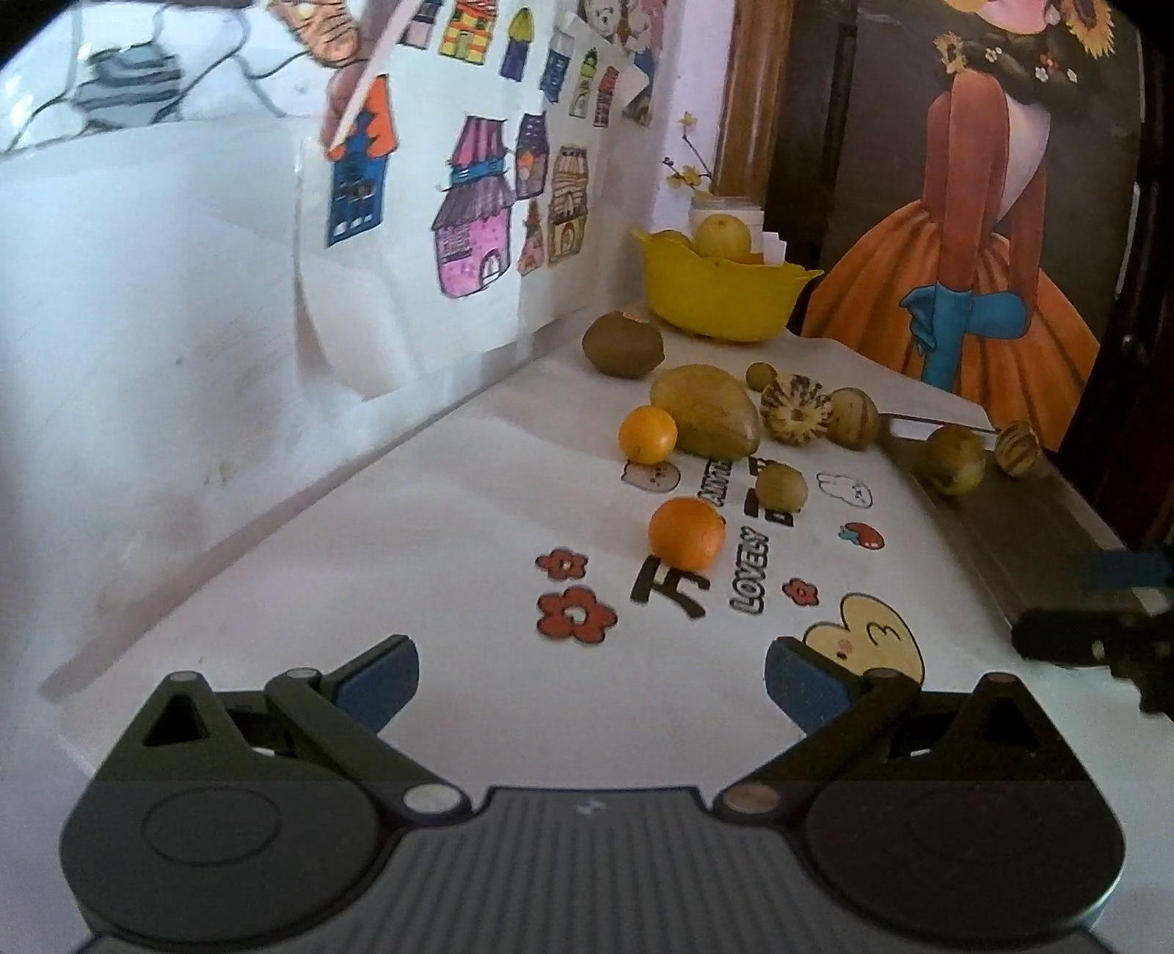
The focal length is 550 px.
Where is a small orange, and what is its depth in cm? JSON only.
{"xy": [687, 531], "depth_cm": 22.9}
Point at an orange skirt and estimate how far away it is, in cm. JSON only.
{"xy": [1033, 379], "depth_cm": 74.2}
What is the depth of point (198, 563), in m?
0.181
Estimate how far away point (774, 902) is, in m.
0.041
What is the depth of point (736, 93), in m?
0.529
